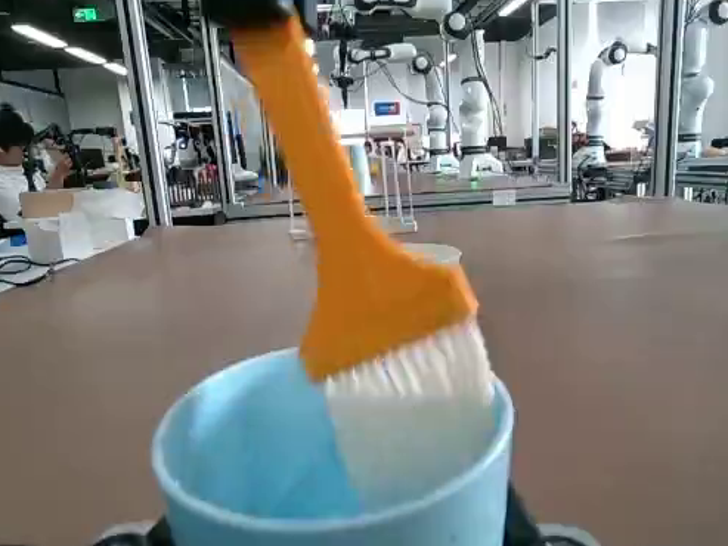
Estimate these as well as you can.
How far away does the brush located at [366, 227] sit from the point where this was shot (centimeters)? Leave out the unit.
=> 10.8
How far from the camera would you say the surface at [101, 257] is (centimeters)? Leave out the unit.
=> 95.6
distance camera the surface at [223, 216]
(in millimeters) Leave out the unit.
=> 1826
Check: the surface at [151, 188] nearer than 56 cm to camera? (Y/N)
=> N
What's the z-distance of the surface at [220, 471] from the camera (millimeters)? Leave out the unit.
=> 129
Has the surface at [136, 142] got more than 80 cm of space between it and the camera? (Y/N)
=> Y
